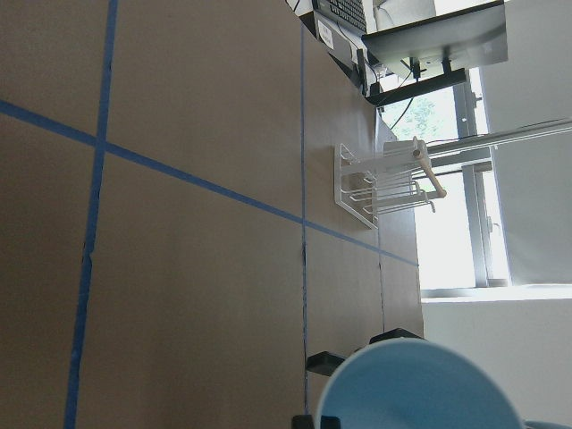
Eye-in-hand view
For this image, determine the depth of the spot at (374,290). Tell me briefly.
988 mm, roughly.
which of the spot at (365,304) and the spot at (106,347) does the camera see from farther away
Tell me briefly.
the spot at (365,304)
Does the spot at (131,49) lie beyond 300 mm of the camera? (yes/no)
yes
